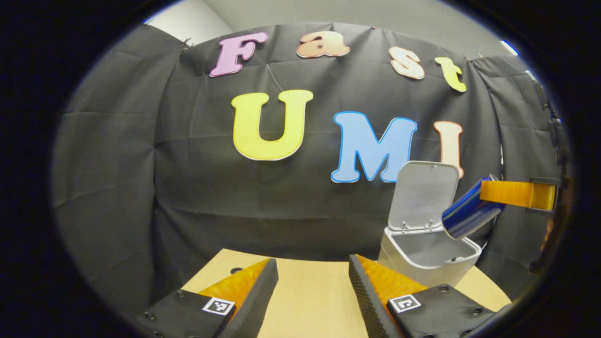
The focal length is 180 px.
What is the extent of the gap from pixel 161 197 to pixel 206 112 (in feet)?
1.969

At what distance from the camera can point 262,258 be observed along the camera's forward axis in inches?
26.83

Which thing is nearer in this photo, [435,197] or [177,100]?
[435,197]

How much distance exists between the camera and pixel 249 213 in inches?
29.30

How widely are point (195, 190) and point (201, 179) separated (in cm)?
7.6

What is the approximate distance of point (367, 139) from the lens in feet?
2.315

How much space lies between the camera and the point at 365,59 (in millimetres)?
698

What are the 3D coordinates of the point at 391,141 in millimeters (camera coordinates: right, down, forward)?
(404, -147, 696)

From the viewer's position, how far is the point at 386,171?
2.291 ft

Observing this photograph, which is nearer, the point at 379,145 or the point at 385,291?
the point at 385,291

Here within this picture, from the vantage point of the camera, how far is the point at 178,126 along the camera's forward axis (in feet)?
2.467

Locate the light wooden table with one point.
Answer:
(310, 320)

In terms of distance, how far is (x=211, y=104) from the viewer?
742 mm

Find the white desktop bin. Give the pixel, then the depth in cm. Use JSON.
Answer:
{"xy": [426, 256], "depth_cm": 37.6}

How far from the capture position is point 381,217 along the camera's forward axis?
0.700 meters

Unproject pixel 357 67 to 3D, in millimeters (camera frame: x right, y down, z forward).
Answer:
(274, -583, 703)

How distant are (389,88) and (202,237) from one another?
128.5cm

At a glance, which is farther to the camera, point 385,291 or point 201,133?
point 201,133

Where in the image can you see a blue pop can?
[468, 211]

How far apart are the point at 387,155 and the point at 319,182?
1.086 ft
